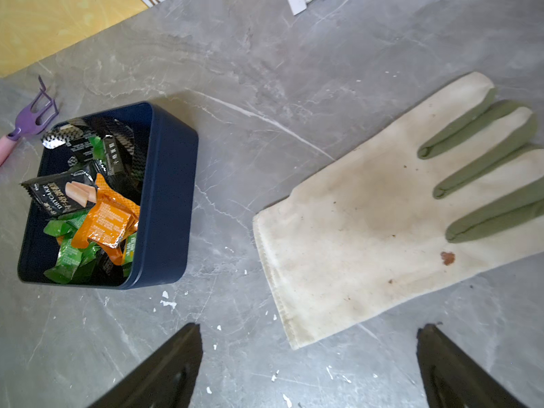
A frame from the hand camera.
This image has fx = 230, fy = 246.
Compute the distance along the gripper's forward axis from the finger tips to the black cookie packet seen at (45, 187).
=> 6.9 inches
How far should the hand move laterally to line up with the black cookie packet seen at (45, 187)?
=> left by 11.7 inches
